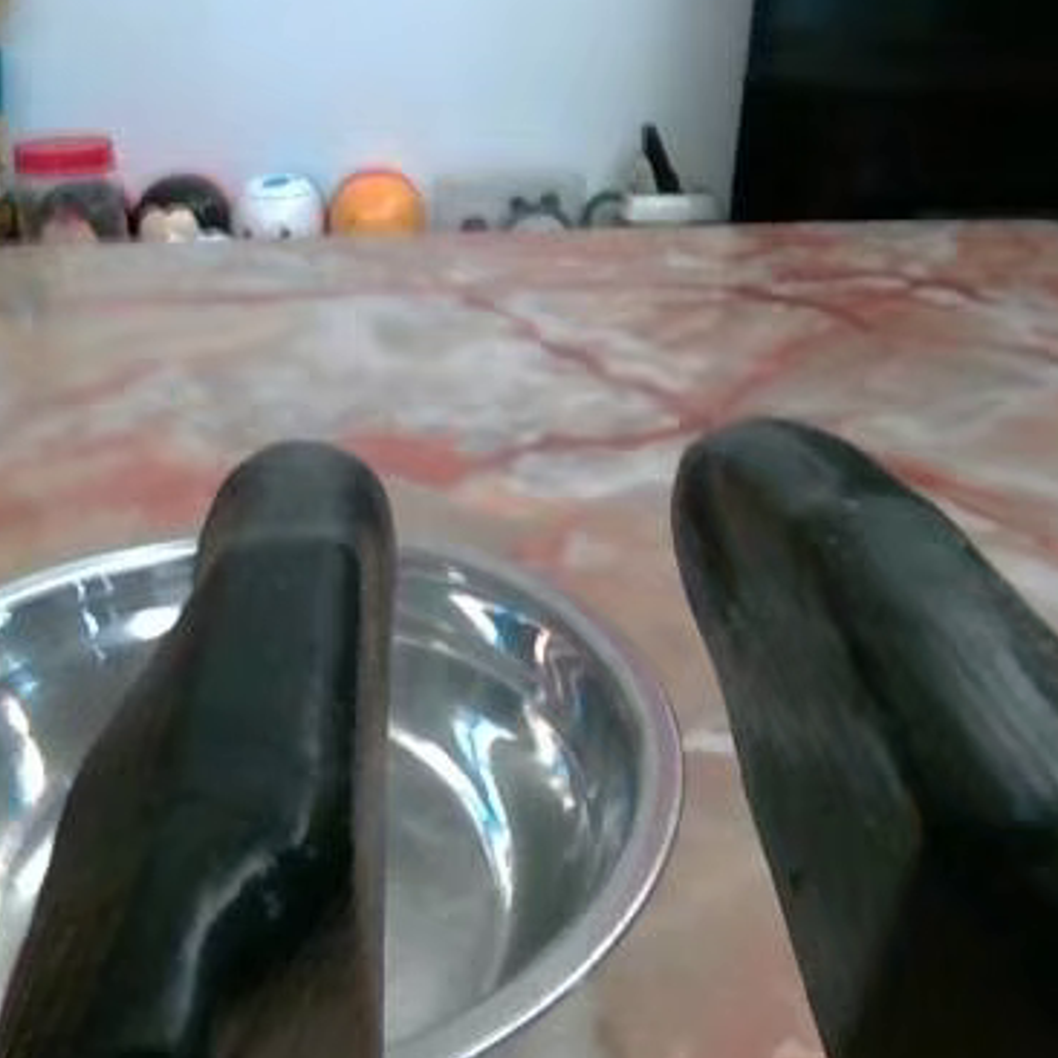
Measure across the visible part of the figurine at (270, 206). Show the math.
Actual size ~ 9.0 cm
Endpoints: (238, 206), (322, 206)
Size in the image = 322 - 238 = 84 px
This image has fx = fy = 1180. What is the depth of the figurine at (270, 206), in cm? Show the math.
Depth = focal length * actual size / size in the image = 1180 * 9.0 / 84 = 126.4 cm
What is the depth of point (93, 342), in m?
0.56
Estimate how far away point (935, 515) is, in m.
0.08
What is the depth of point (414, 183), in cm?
132.8
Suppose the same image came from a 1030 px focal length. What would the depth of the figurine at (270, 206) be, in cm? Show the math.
Depth = focal length * actual size / size in the image = 1030 * 9.0 / 84 = 110.4 cm
